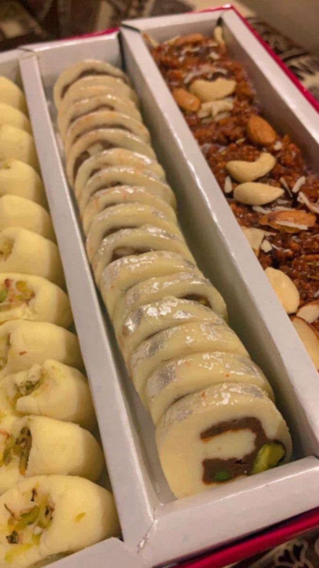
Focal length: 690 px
- Guess how far the rolled barfi slice at (220, 437) is from the lens. In centimetres, please. Number only.
= 21.3
- What's the z-distance of the sliced almond at (288, 220) from the camera, in centimetres? Number only.
= 26.8
- Tell me the distance between the camera and the cashew nut at (250, 167). In centimetres, please. Number only.
= 28.4
- Please report the distance between the lens and the spot at pixel (202, 134). In centimetres, please. Number only.
= 30.9
- Is the spot at pixel (131, 273) less than 40 centimetres from the camera? (Y/N)
= Y.
